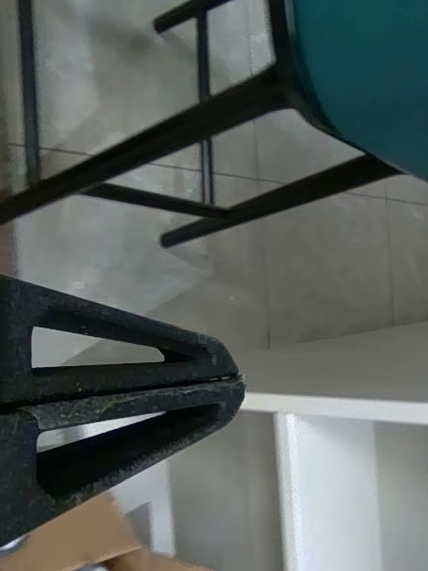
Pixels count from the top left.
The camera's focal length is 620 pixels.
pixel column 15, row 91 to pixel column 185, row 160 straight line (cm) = 37.2
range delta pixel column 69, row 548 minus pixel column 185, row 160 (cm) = -52.2
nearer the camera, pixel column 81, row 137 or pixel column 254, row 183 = pixel column 81, row 137
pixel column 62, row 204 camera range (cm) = 100.0
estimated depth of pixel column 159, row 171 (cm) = 117.3
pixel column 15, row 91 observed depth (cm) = 95.1
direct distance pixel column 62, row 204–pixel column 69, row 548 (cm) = 53.4
